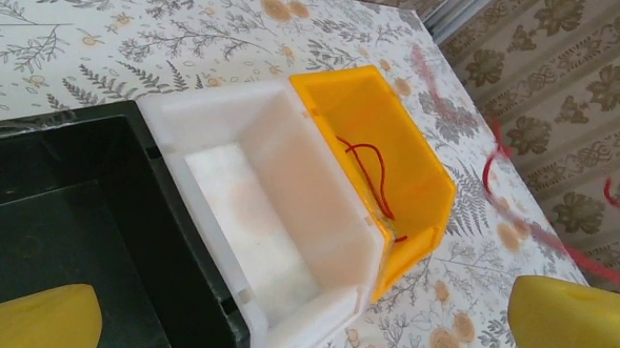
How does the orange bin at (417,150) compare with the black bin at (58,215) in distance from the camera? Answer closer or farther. farther
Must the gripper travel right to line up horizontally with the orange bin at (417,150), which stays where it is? yes
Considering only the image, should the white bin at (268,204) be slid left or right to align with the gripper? right
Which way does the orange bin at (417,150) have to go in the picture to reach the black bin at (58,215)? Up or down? down
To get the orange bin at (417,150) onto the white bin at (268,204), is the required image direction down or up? down
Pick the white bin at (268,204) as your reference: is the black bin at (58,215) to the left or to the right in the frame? left
